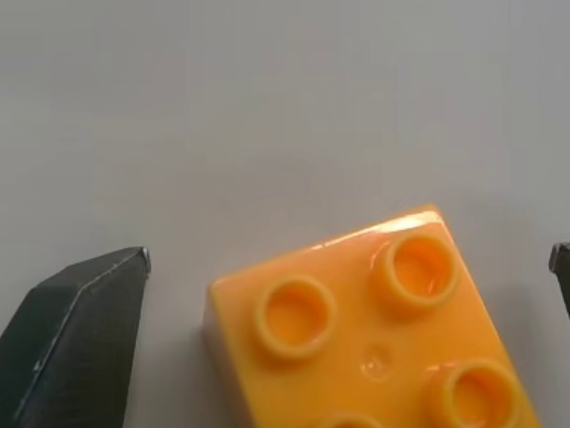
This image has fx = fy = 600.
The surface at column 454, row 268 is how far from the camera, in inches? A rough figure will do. around 3 in
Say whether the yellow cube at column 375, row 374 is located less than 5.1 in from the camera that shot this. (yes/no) yes
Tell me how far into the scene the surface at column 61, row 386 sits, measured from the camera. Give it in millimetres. around 65 mm
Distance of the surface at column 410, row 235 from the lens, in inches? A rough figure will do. around 3 in
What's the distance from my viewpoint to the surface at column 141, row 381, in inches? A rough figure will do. around 4 in
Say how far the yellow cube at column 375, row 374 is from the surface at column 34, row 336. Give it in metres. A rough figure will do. around 0.04 m
